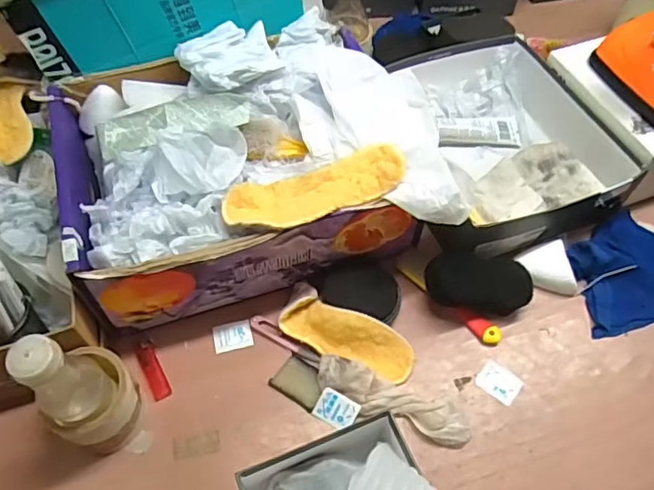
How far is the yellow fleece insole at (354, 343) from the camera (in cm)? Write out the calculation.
Endpoints: (283, 309), (413, 367)
Real size ≈ 16.5 cm
Apparent size = √((413 − 283)² + (367 − 309)²) = 142 px
Focal length ≈ 560 px
Depth = focal length × real size ÷ apparent size = 560 × 16.5 ÷ 142 = 65.1 cm
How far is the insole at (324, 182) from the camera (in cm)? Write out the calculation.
Endpoints: (222, 217), (405, 165)
Real size ≈ 20.6 cm
Apparent size = √((405 − 222)² + (217 − 165)²) = 190 px
Depth = focal length × real size ÷ apparent size = 560 × 20.6 ÷ 190 = 60.7 cm
